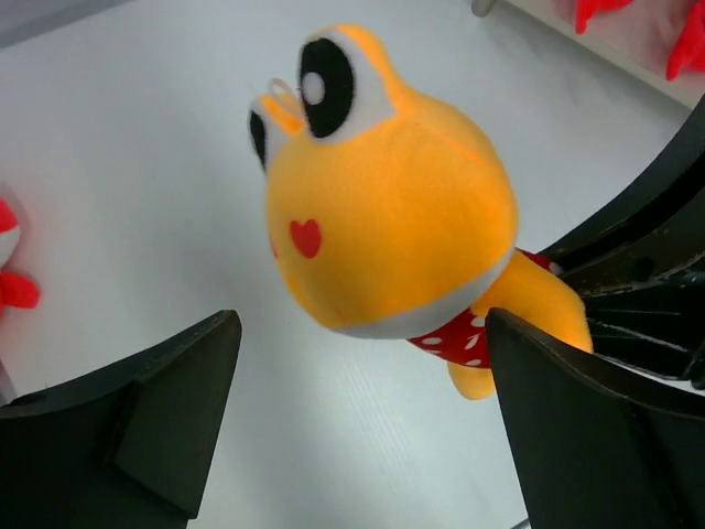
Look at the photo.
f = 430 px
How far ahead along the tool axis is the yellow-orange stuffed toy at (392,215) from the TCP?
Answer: 13 millimetres
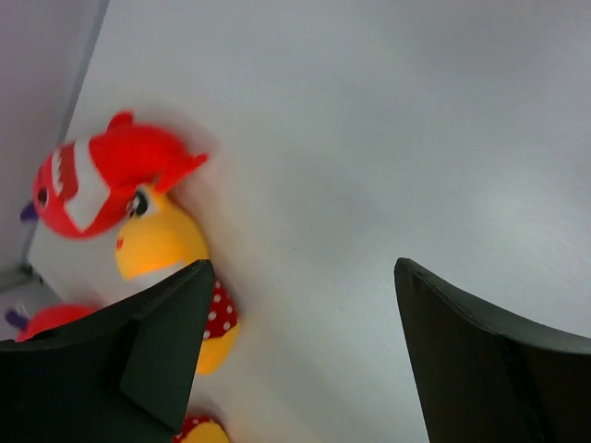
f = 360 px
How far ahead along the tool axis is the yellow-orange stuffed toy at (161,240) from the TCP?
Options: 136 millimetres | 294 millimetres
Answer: 136 millimetres
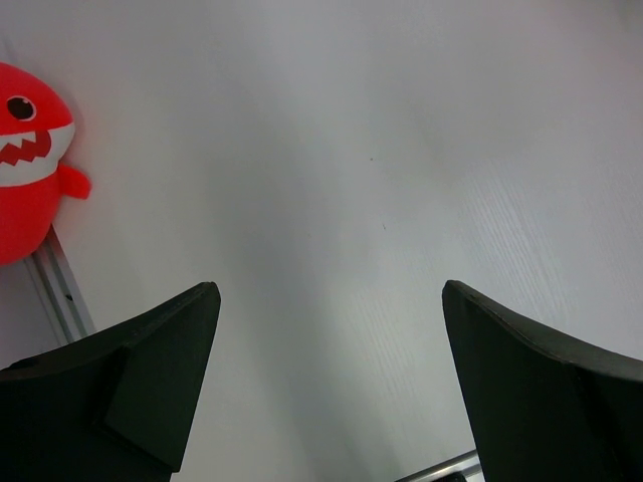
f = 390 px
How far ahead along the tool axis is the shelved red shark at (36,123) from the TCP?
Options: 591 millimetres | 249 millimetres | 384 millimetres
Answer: 249 millimetres
